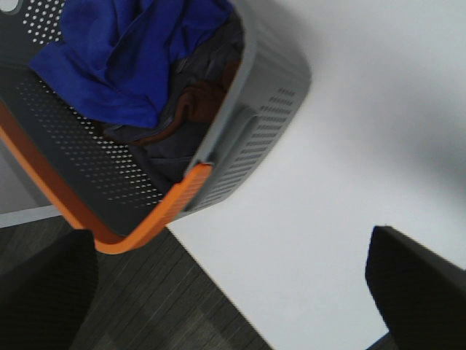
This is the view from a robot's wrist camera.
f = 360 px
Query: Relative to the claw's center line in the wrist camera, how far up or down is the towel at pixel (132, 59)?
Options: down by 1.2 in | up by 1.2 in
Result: up by 1.2 in
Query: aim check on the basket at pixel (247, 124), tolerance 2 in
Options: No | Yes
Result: Yes
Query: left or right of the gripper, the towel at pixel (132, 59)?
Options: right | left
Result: left
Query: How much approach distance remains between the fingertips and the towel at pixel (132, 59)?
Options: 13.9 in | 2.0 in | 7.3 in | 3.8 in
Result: 13.9 in
